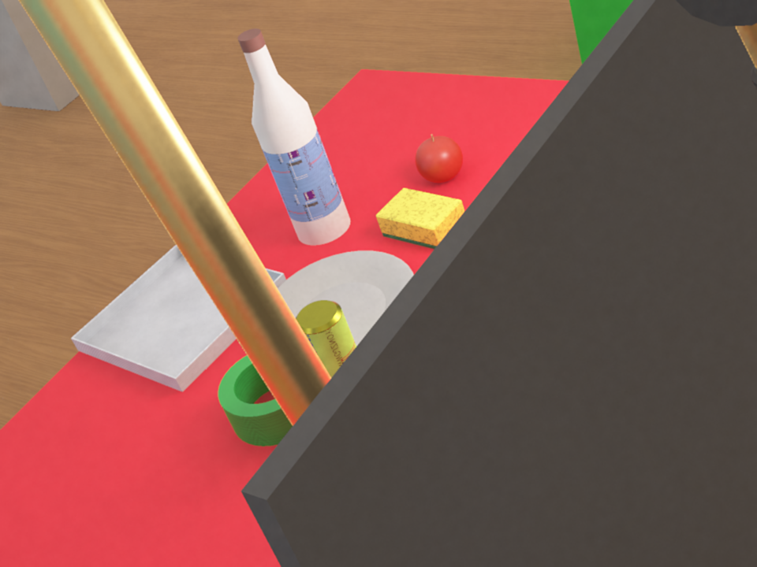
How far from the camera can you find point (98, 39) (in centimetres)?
83.1

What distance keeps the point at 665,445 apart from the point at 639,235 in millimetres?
255

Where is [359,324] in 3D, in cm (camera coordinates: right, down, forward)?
(-2.2, 4.9, 140.8)

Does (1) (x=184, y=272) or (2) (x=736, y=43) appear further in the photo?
(1) (x=184, y=272)

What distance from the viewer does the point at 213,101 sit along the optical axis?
3877 millimetres

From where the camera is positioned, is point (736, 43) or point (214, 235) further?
point (736, 43)

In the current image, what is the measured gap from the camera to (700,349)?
1216 millimetres

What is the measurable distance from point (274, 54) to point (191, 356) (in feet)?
8.936

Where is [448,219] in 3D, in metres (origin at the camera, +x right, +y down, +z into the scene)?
(0.089, -0.082, 1.480)

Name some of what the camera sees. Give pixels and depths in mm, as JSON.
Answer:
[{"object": "bottle", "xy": [293, 150], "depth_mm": 1481}, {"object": "sponge", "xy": [419, 217], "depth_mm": 1489}]

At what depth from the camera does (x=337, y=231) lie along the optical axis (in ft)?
5.143

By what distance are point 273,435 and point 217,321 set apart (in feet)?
0.859

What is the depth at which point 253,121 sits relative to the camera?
1.481 m

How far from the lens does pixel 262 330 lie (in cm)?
96.5

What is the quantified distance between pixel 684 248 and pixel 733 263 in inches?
6.08

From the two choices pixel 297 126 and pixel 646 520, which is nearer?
pixel 646 520

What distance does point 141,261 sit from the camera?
323.0 centimetres

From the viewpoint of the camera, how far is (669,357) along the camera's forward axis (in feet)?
3.757
